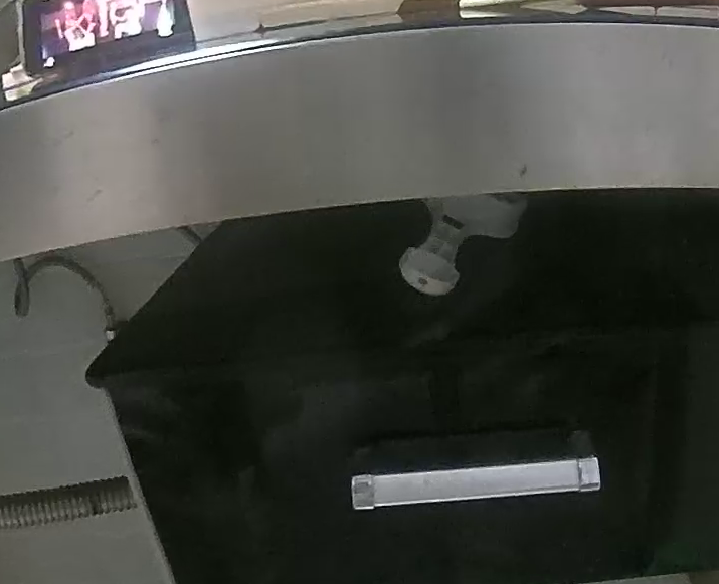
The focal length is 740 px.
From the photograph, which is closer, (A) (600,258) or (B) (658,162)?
(B) (658,162)

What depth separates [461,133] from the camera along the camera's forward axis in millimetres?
381

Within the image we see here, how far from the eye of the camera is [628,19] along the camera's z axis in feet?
1.15

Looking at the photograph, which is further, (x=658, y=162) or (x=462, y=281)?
(x=462, y=281)

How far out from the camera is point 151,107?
381mm

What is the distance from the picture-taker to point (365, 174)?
39.1 centimetres

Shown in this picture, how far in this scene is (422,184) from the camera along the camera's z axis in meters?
0.39

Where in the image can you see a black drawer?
(473, 426)

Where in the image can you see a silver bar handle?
[475,483]

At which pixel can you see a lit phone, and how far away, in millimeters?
(111,14), 635 millimeters

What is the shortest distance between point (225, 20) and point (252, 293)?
0.748 feet

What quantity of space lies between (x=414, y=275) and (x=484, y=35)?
193 mm

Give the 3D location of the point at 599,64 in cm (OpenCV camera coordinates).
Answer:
(11.8, -12.1, 36.0)

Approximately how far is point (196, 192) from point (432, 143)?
127mm

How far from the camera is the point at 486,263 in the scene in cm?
52.3

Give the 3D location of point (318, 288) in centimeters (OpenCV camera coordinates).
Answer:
(-2.9, -0.2, 52.4)

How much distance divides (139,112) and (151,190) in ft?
0.15

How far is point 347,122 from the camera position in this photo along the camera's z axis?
1.252ft

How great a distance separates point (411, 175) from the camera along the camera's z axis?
1.282ft
